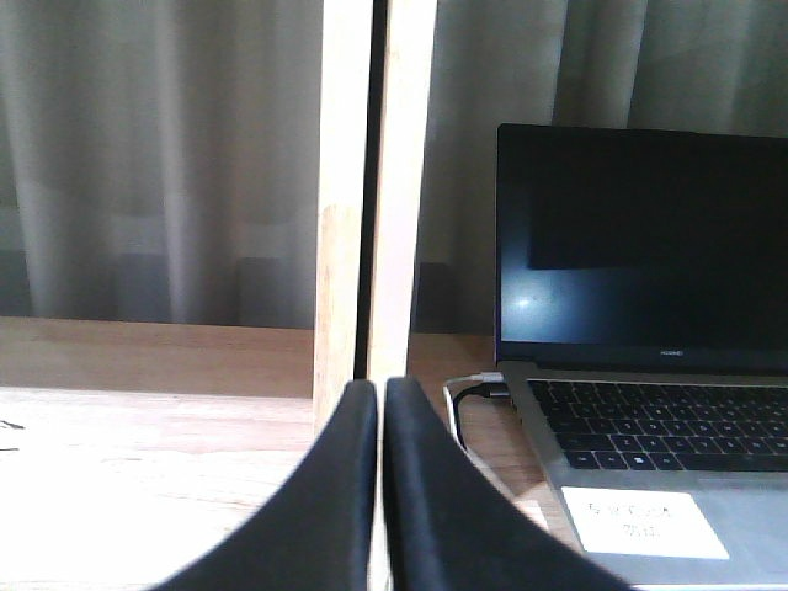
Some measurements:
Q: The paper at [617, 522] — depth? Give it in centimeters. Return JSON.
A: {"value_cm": 35.2}
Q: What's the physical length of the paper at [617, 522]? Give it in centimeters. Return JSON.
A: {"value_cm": 8.0}
